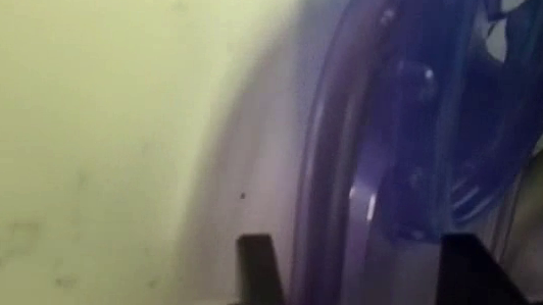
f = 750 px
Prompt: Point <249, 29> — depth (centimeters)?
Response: approx. 15.8 centimeters

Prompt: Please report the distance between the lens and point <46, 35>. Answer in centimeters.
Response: approx. 11.9 centimeters

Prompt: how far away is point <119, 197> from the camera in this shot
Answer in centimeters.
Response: approx. 14.9 centimeters

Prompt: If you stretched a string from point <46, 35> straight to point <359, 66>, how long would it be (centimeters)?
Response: approx. 8.6 centimeters

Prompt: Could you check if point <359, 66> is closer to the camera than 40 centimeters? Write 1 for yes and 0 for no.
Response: 1

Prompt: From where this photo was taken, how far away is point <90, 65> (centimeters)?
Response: approx. 12.9 centimeters

